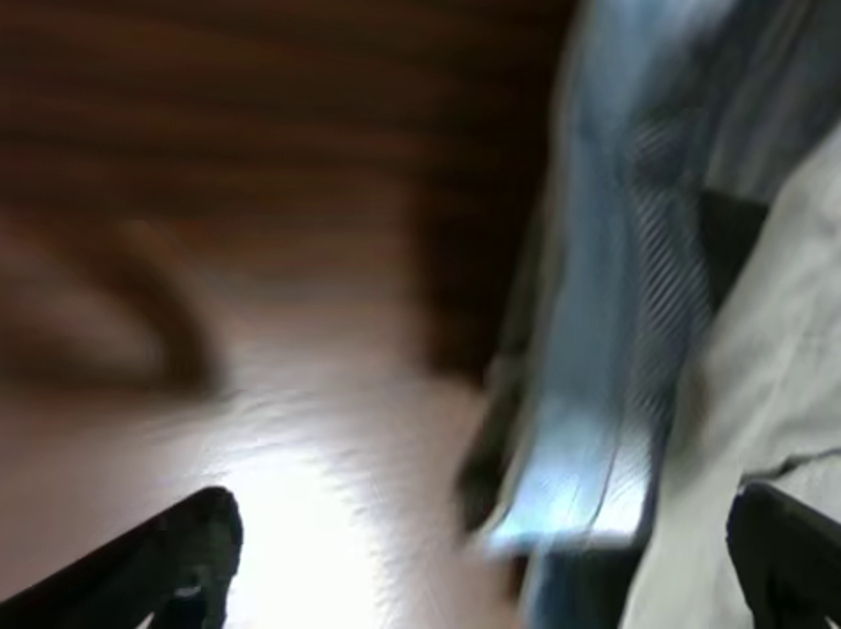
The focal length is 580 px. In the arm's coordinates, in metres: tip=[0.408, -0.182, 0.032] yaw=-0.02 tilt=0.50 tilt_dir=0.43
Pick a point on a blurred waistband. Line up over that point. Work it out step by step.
Blurred waistband: at (607, 400)
Spot straight below the gripper: (401, 416)
Gap right in the picture ≈ 0.036 m
Gap up in the picture ≈ 0.009 m
Picture right, in the arm's axes = (cos(yaw), sin(yaw)) = (cos(-0.02), sin(-0.02)) = (1.000, -0.020)
Picture up, in the arm's axes = (-sin(yaw), cos(yaw)) = (0.020, 1.000)
Move = gap right × picture right + gap up × picture up = 0.036 × (1.000, -0.020) + 0.009 × (0.020, 1.000) = (0.036, 0.008) m
Goal = tip + move = (0.408, -0.182) + (0.036, 0.008) = (0.444, -0.174) m
Distance to move = √(0.036² + 0.008²) = 0.037 m
Lined up already (within 0.02 m)? 0.037 ≥ 0.02, so no
